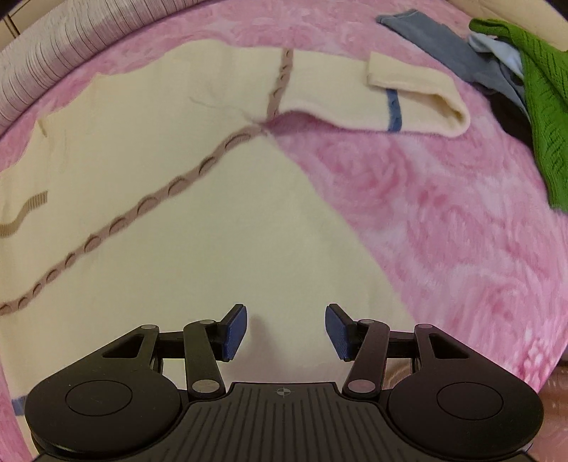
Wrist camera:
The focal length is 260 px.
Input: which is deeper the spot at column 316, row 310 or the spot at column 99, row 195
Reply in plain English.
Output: The spot at column 99, row 195 is deeper.
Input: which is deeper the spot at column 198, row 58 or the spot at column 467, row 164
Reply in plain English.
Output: The spot at column 198, row 58 is deeper.
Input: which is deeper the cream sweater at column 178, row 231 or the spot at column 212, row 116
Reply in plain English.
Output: The spot at column 212, row 116 is deeper.
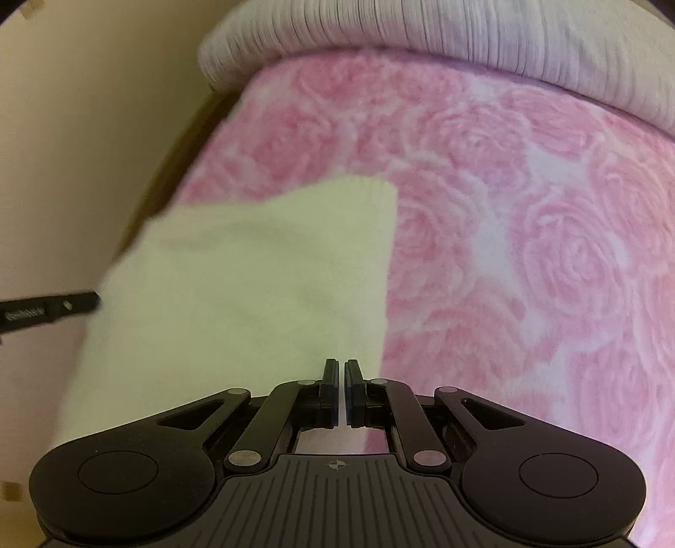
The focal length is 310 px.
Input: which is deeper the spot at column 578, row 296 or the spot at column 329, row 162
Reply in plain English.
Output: The spot at column 329, row 162 is deeper.
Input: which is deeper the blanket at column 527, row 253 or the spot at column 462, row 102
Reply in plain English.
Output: The spot at column 462, row 102 is deeper.
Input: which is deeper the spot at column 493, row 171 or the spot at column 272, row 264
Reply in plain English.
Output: The spot at column 493, row 171 is deeper.
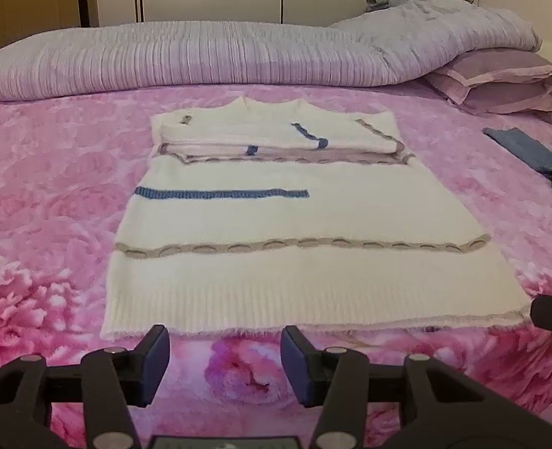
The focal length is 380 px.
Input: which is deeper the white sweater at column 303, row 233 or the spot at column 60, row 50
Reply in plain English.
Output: The spot at column 60, row 50 is deeper.
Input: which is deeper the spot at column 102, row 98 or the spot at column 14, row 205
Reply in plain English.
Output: The spot at column 102, row 98 is deeper.
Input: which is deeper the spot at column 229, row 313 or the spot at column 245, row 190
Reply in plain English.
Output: The spot at column 245, row 190 is deeper.
